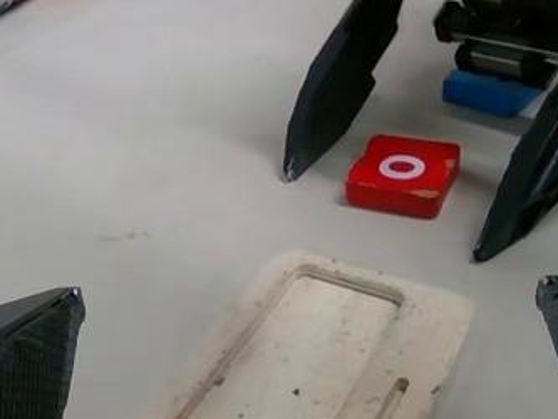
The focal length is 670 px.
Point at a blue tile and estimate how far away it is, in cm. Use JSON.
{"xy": [483, 93], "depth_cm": 24.1}
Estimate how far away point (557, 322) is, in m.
0.10
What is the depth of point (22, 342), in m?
0.08
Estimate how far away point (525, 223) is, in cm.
18.8
